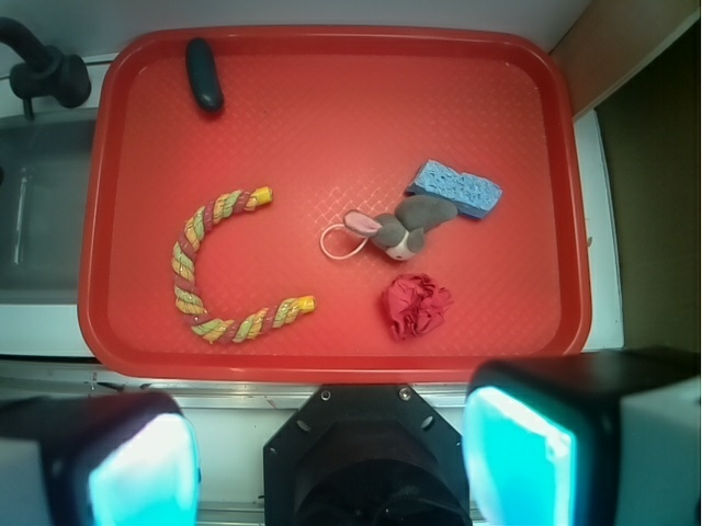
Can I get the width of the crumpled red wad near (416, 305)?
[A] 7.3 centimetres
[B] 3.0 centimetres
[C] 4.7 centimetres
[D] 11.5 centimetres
[C]
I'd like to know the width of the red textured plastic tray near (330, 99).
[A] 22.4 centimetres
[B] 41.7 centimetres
[B]
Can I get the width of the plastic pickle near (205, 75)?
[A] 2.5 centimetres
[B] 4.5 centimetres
[A]
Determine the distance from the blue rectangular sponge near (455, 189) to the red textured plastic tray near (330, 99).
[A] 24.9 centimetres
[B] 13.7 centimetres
[B]
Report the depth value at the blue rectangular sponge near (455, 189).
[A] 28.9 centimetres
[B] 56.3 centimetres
[A]
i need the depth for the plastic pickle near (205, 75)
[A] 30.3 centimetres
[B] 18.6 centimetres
[A]
